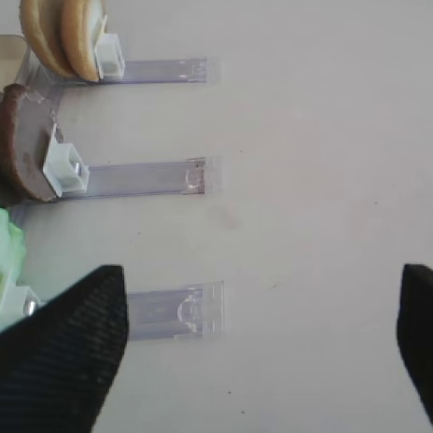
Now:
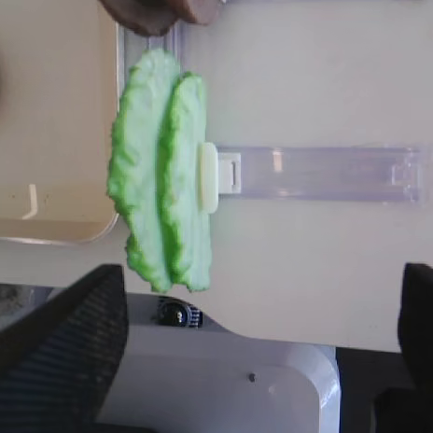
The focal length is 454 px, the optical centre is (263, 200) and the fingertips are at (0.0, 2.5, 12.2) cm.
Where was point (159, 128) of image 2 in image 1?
out of view
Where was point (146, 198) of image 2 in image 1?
out of view
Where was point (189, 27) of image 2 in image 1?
[30, 219]
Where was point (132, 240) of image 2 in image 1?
out of view
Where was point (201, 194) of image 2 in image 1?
out of view
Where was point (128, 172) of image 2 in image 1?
out of view
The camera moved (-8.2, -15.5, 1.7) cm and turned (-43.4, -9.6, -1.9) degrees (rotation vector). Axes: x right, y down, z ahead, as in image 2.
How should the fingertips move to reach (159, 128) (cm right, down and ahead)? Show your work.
Same point in image 1: out of view, so can't triangulate
Depth by eye: about 20.0 cm
Right of the camera = (x - centre x) * depth / focal length = (159 - 263) * 20.0 / 454 = -4.6 cm
Down from the camera = (y - centre y) * depth / focal length = (128 - 200) * 20.0 / 454 = -3.2 cm
From the fingertips = (right, down, depth) - fingertips = (-4.6, -3.2, 20.0) - (0.0, 2.5, 12.2) = (-4.6, -5.7, 7.8) cm
Between the fingers? no
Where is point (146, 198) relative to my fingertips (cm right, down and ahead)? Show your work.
Same point in image 1: out of view, so can't triangulate
Depth by eye: about 18.3 cm
Right of the camera = (x - centre x) * depth / focal length = (146 - 263) * 18.3 / 454 = -4.7 cm
Down from the camera = (y - centre y) * depth / focal length = (198 - 200) * 18.3 / 454 = -0.1 cm
From the fingertips = (right, down, depth) - fingertips = (-4.7, -0.1, 18.3) - (0.0, 2.5, 12.2) = (-4.7, -2.6, 6.1) cm
Between the fingers? no
